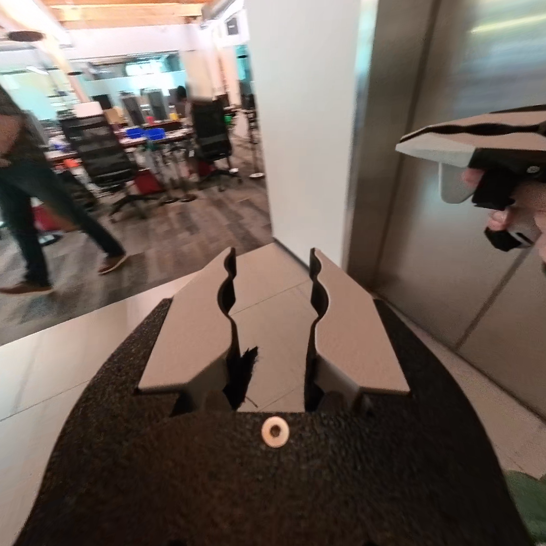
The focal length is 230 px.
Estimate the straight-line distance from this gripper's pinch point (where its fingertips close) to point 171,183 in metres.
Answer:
4.326

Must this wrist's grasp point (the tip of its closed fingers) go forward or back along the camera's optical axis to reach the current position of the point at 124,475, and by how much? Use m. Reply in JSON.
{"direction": "back", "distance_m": 0.109}

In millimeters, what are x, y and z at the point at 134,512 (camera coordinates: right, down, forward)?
(-24, 41, 39)

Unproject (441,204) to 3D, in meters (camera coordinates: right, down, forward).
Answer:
(0.703, -0.287, 0.955)

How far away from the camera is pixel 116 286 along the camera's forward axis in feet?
6.232

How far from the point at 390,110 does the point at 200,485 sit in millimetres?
1154

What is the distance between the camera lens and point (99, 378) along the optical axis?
0.064 m

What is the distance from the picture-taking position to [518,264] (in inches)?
31.81

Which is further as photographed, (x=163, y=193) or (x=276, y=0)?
(x=163, y=193)

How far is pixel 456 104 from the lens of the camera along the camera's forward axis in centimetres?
79.1

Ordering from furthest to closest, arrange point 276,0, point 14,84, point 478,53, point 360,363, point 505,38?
point 14,84 → point 276,0 → point 478,53 → point 505,38 → point 360,363

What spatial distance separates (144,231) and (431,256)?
276.6 centimetres

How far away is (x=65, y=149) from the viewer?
300.3 centimetres

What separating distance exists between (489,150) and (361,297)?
0.172 metres

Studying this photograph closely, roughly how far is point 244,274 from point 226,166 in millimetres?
3386

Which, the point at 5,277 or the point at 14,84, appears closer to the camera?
the point at 5,277

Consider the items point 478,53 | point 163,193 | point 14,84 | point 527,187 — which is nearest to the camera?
point 527,187

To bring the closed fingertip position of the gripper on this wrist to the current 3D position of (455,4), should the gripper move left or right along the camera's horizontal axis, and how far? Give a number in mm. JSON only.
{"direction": "right", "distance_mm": 559}

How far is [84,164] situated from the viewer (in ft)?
8.287

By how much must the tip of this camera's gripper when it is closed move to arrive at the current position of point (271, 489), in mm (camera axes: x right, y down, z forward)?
(0, 55, -110)

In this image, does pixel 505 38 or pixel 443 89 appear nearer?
pixel 505 38

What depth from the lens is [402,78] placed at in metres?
0.821

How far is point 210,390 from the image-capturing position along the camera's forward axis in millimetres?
67

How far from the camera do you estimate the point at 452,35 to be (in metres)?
0.733

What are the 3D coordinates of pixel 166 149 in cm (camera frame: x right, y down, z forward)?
(-194.3, -225.3, 416.8)

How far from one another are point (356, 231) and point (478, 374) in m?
0.880

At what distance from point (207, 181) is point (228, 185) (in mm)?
515
